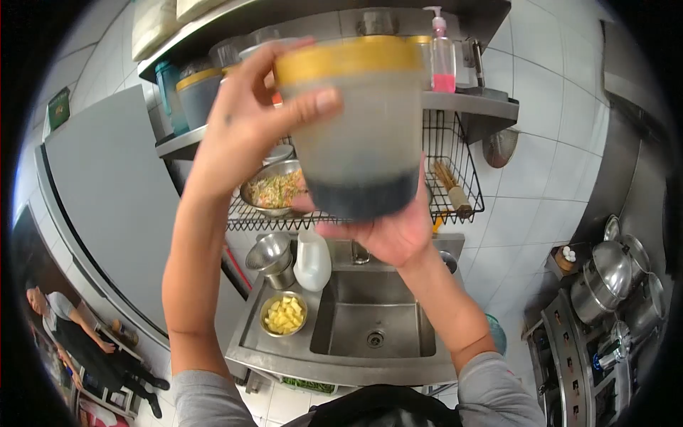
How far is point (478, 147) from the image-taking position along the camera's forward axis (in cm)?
66.0

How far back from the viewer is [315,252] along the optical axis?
82.6cm

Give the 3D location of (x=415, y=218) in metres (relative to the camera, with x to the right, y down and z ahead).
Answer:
(0.085, -0.008, 0.257)

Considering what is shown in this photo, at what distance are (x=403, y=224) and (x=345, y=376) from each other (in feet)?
2.011

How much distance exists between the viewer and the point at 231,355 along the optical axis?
630 mm

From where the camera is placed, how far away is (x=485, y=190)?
738 millimetres

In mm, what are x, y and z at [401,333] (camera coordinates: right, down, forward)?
(274, 539, 967)

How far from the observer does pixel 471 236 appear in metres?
0.889

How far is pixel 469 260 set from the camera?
0.973m

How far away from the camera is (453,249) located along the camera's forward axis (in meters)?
0.883

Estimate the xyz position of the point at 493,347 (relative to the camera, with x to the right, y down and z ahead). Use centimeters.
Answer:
(27.0, 22.4, 28.4)

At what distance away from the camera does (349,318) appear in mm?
1096

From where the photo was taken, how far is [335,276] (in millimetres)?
1069
